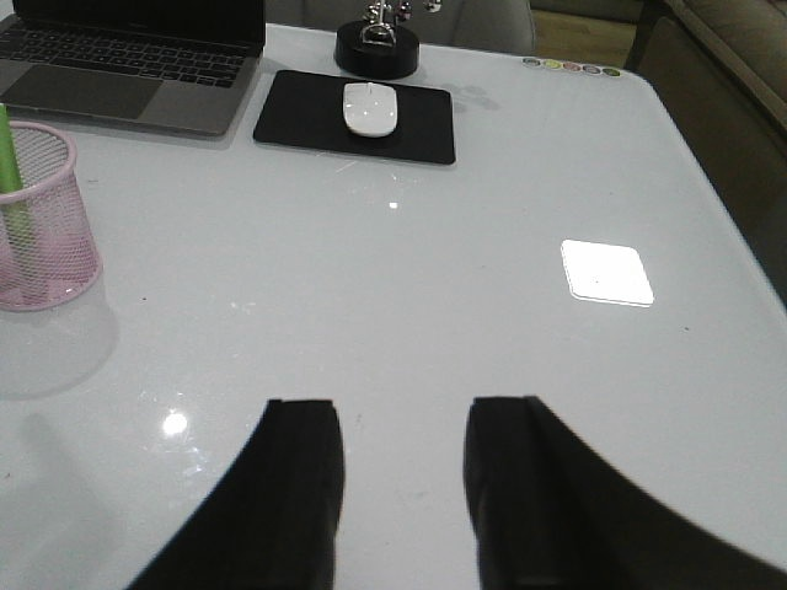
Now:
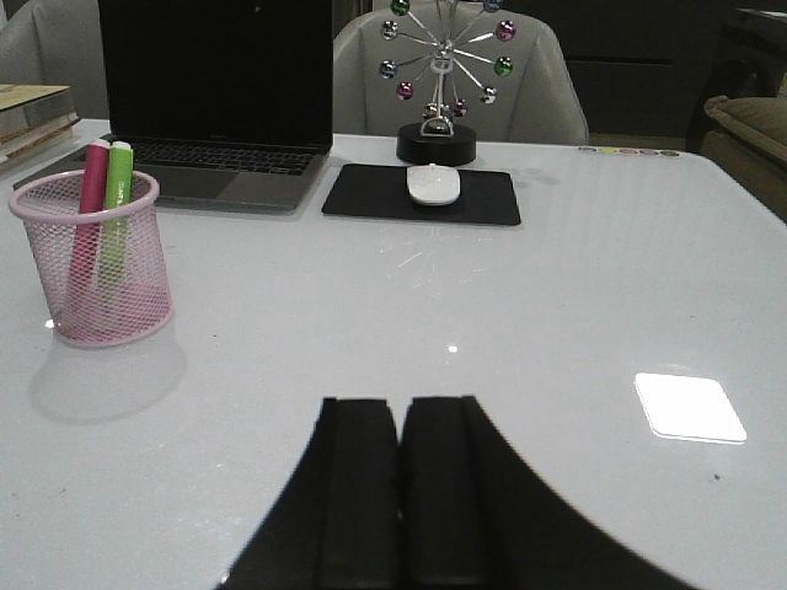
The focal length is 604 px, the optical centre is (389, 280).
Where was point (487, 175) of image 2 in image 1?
[427, 94]
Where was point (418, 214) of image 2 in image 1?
[354, 146]
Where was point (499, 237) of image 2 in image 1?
[435, 177]
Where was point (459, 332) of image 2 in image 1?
[386, 294]
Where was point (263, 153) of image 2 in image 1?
[189, 52]
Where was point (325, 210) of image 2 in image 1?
[256, 137]
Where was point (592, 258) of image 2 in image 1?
[519, 206]
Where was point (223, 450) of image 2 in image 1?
[159, 428]
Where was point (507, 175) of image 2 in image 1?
[447, 94]
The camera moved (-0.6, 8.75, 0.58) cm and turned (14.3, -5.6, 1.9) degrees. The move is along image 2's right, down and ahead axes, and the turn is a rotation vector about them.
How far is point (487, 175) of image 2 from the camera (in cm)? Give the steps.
Match in image 1: (427, 94)
Lens distortion: small
With the camera's turn undone = (427, 94) rotated by (-14.3, 5.6, -1.9) degrees = (481, 247)
Shift in y = 247 − 175 = 72 px
Pixels from centre = 247 − 280 = -33 px
Depth = (focal length × move down − pixels from centre × move ahead) / shift = (604 × 8.75 − (-33) × 0.58) / 72 = (5285 − (-19.14)) / 72 = 5304.14 / 72 = 73.7 cm
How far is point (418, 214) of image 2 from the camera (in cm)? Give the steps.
Match in image 1: (354, 146)
Lens distortion: small
With the camera's turn undone = (354, 146) rotated by (-14.3, 5.6, -1.9) degrees = (412, 299)
Shift in y = 299 − 214 = 85 px
Pixels from centre = 299 − 280 = 19 px
Depth = (focal length × move down − pixels from centre × move ahead) / shift = (604 × 8.75 − 19 × 0.58) / 85 = (5285 − 11.02) / 85 = 5273.98 / 85 = 62.0 cm
